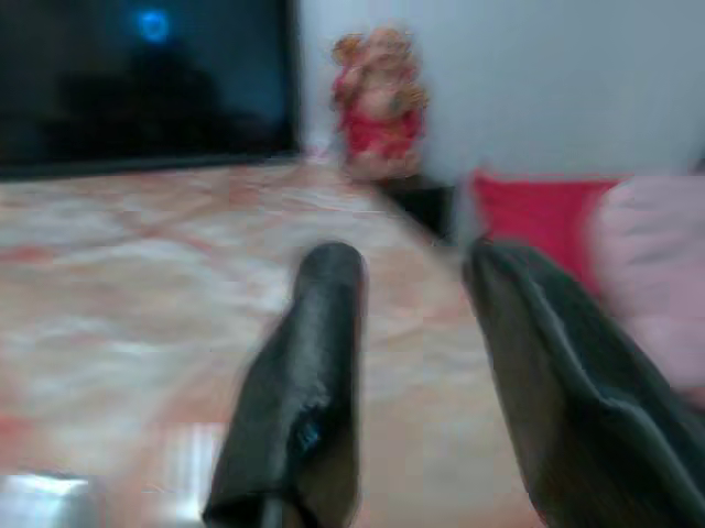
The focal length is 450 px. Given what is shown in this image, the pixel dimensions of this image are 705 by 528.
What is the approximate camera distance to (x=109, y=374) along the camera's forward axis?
0.267 m

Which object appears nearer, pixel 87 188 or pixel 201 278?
pixel 201 278

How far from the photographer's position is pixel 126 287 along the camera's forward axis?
1.204 ft

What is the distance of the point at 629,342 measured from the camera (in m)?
0.064

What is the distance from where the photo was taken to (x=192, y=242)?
468mm

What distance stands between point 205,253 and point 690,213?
901 millimetres

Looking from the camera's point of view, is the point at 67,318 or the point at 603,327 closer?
the point at 603,327

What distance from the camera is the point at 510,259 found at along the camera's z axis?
0.269 ft

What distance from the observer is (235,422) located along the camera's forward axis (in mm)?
62

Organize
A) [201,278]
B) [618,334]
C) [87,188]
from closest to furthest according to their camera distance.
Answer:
[618,334] → [201,278] → [87,188]

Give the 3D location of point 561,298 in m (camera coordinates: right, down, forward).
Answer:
(0.032, 0.006, 0.069)

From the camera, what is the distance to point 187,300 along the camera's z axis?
1.161 feet

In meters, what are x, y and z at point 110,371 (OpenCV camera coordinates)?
(-0.149, 0.068, 0.270)

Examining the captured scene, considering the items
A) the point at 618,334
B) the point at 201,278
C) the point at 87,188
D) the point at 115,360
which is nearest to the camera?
the point at 618,334

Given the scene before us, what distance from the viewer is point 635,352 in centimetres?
6.2

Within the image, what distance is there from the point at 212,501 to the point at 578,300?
6.1 centimetres

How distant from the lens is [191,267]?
41.0 centimetres

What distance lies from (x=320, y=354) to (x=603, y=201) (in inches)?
38.30

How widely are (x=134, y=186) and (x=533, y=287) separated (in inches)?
34.38

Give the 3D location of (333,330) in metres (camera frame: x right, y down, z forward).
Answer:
(-0.003, 0.011, 0.067)

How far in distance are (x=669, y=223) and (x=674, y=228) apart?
0.012 meters

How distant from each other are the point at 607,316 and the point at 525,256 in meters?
0.018
